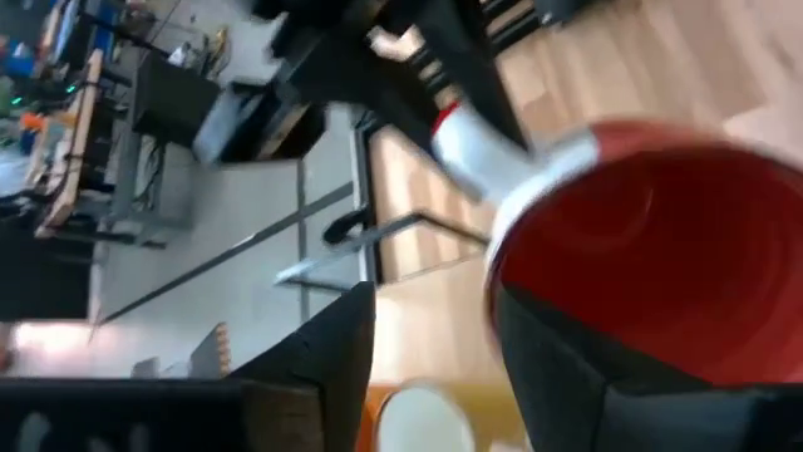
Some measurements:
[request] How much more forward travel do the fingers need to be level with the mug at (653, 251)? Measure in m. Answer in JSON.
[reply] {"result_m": 0.019}
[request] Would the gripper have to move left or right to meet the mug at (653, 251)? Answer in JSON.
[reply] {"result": "right"}
